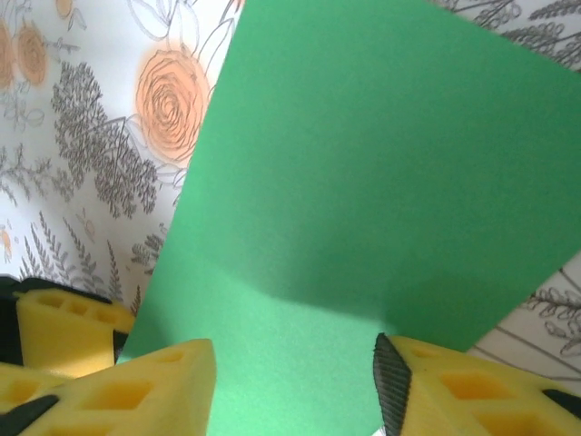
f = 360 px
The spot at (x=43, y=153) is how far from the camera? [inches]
7.6
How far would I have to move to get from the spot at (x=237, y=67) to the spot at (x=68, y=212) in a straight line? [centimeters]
14.5
